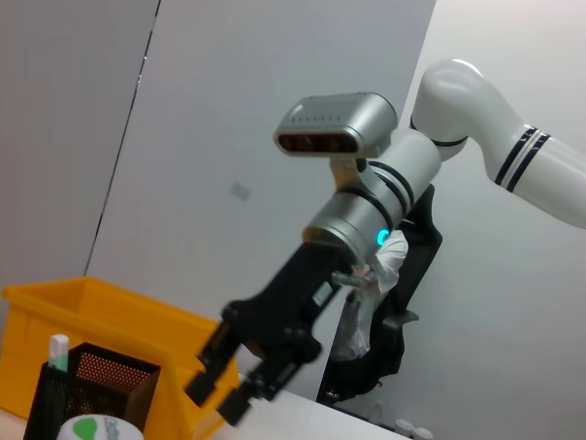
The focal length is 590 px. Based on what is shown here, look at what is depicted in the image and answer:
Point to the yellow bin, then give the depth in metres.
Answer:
[116, 313], 0.668 metres

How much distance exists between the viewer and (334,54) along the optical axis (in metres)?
0.88

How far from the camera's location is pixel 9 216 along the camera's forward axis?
0.69 m

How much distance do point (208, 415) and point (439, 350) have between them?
2338 millimetres

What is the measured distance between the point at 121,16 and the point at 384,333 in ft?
5.32

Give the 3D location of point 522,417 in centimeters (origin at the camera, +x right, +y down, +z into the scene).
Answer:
(104.8, 90.2, 272.4)

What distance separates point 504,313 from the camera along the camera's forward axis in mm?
2681

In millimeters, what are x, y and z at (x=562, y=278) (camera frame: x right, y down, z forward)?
(1189, 258, 2635)

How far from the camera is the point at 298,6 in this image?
34.65 inches

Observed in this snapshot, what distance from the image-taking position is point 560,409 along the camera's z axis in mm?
2700

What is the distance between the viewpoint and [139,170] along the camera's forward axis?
916 mm

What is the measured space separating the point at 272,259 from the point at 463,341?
2051mm

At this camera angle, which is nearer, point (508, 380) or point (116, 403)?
point (116, 403)

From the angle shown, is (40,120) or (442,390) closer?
(40,120)

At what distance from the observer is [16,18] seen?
61.1 cm

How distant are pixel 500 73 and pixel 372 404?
1604mm

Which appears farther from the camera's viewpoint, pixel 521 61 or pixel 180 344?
pixel 521 61

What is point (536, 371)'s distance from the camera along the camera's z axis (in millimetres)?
2695
